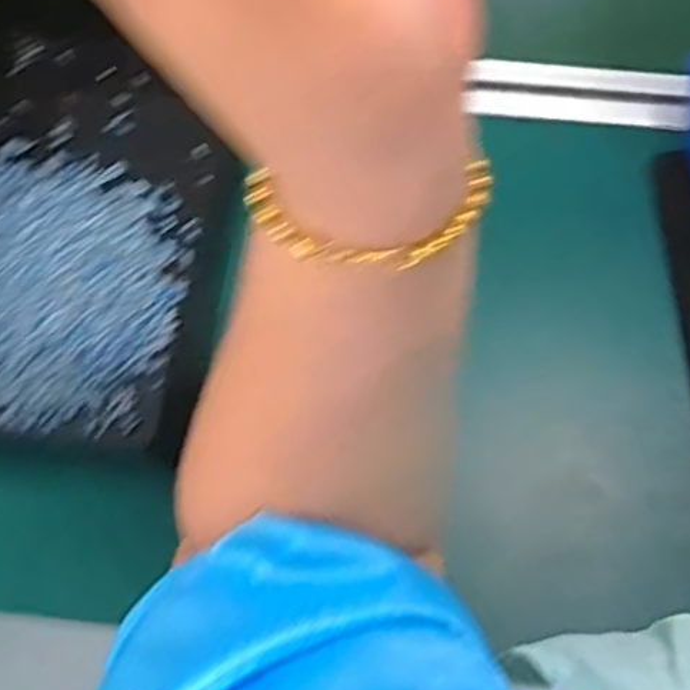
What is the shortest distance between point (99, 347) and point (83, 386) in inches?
0.81

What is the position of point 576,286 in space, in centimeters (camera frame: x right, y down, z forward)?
(12.7, -3.2, 47.1)

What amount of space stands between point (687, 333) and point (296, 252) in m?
0.31

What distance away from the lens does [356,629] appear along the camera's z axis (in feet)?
0.88

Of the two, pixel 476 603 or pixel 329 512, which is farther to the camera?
pixel 476 603

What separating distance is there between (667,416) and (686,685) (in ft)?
0.55

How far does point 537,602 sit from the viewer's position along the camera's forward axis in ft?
1.30

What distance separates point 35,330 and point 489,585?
0.840 feet

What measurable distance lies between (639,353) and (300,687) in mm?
272

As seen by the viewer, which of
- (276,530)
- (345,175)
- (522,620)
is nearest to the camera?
(345,175)

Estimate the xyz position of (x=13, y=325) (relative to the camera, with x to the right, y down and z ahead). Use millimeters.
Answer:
(-169, -12, 460)

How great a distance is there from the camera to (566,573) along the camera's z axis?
1.335ft

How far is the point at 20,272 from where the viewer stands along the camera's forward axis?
0.47 meters

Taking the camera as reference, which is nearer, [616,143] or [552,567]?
[552,567]

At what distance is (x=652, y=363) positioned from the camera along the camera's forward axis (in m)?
0.45

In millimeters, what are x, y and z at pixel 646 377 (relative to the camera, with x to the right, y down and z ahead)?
(156, 16, 447)

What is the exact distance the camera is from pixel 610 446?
43.5 centimetres

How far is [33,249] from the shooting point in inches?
18.53

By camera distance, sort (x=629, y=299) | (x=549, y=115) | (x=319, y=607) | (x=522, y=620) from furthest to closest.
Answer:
(x=549, y=115), (x=629, y=299), (x=522, y=620), (x=319, y=607)

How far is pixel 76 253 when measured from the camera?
46.9 centimetres

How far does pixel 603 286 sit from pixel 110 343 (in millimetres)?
263

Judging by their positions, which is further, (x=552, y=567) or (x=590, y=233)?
(x=590, y=233)

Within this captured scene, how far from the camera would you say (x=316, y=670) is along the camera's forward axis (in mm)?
260
